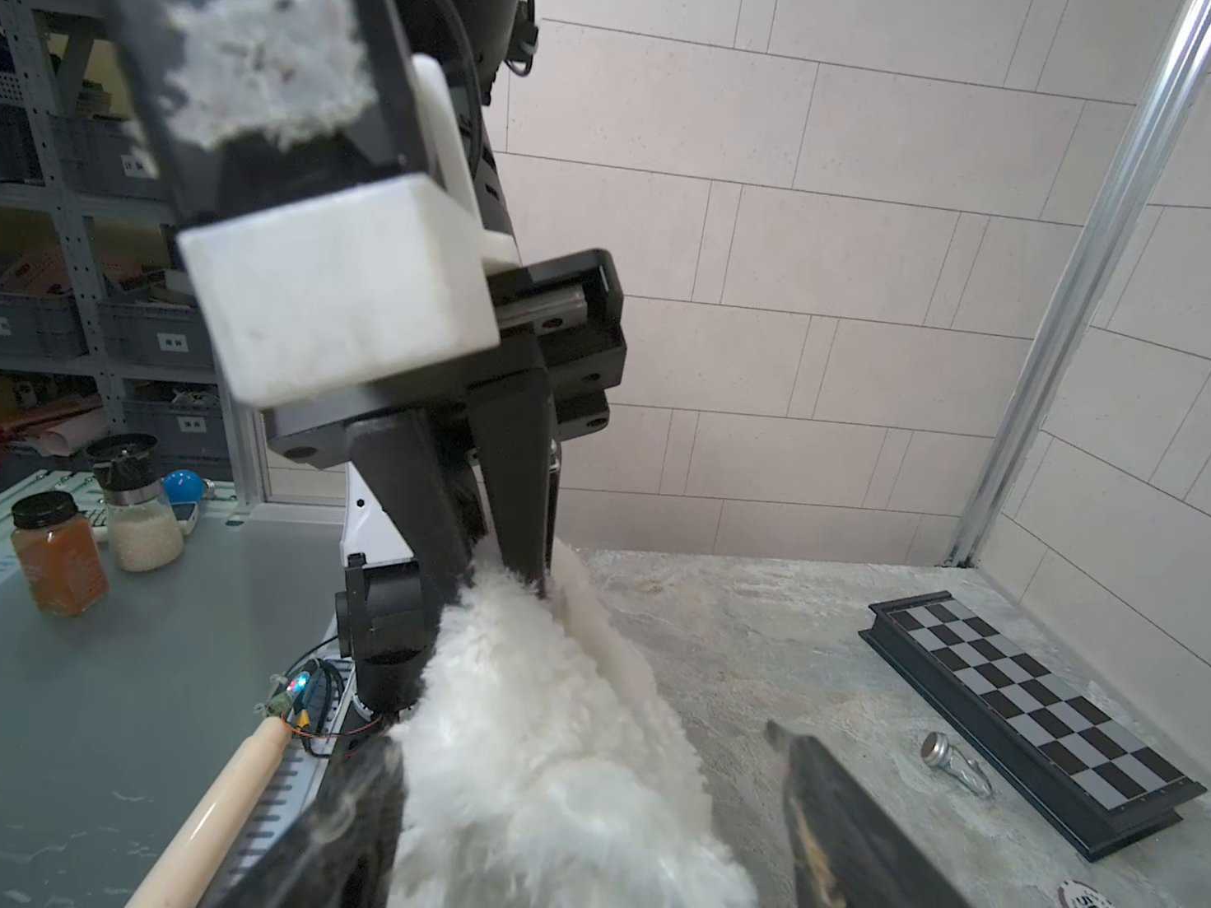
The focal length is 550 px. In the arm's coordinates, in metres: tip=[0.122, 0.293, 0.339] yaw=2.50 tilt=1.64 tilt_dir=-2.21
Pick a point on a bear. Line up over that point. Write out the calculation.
Bear: at (552, 733)
Where the gripper would land: (565, 821)
Offset right in the image ~ -0.003 m
Offset up in the image ~ 0.014 m
Image right, in the arm's axes = (cos(yaw), sin(yaw)) = (cos(2.50), sin(2.50)) = (-0.801, 0.598)
Image up, in the arm's axes = (-sin(yaw), cos(yaw)) = (-0.598, -0.801)
Move = offset right * image right + offset up * image up = -0.003 * (-0.801, 0.598) + 0.014 * (-0.598, -0.801) = (-0.006, -0.013) m
Target = tip + move = (0.122, 0.293) + (-0.006, -0.013) = (0.116, 0.280) m
Length of the move = sqrt((-0.006)**2 + (-0.013)**2) = 0.014 m
Lined up before moving (within 0.02 m)? 0.014 < 0.02, so yes
